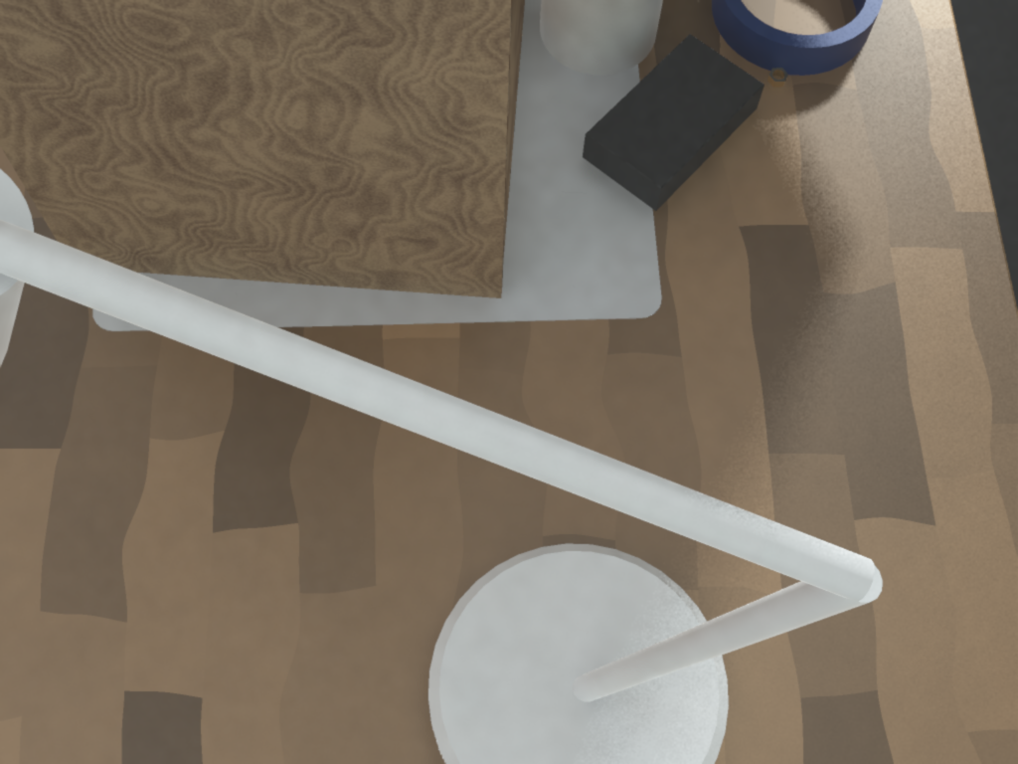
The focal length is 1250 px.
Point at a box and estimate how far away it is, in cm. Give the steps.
Location: (672, 121)
Endpoints: (613, 179), (730, 61)
Apparent size = sqrt((730 - 613)^2 + (179 - 61)^2) = 166 px
True size: about 9.4 cm
Depth = focal length * true size / apparent size = 1250 * 9.4 / 166 = 70.8 cm
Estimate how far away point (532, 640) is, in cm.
55.8
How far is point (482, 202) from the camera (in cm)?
56.7
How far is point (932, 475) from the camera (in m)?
0.614
